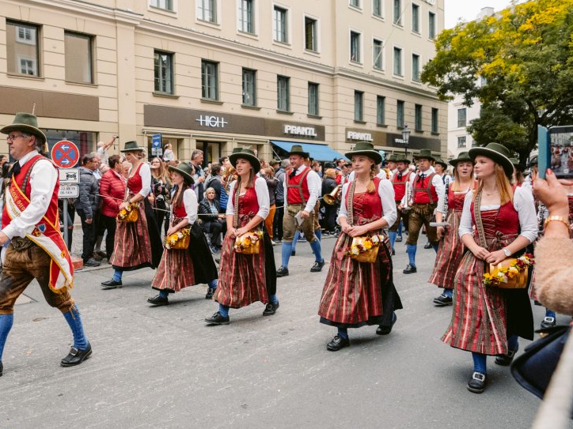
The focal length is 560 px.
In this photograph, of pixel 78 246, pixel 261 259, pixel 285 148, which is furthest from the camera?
pixel 285 148

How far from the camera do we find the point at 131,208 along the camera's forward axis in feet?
27.2

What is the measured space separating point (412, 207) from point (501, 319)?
245 inches

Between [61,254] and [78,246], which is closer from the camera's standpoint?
[61,254]

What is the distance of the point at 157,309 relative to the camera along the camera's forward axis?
7034 millimetres

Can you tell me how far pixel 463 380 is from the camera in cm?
456

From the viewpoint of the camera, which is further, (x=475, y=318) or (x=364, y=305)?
(x=364, y=305)

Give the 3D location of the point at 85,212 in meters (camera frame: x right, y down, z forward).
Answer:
(-3.70, -0.03, 10.28)

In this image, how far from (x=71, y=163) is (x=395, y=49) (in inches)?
1090

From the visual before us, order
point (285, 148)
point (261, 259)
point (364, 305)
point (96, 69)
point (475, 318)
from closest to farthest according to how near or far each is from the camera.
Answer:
point (475, 318), point (364, 305), point (261, 259), point (96, 69), point (285, 148)

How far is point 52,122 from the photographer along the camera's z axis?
17531 mm

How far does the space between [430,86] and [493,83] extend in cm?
674

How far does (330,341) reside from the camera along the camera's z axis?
548cm

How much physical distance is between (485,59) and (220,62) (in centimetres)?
1605

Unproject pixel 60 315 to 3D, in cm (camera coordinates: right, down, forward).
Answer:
(-269, 121, 663)

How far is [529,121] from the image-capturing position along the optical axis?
31.1 m

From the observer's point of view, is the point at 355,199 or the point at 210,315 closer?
the point at 355,199

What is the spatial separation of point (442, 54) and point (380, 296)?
98.1ft

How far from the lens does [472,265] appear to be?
4.57m

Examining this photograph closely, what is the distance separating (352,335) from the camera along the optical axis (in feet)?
19.4

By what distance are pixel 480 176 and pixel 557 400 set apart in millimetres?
3615

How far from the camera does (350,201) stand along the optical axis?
5.60m

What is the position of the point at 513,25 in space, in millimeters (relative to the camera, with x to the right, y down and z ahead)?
(12093, -10083, 30007)
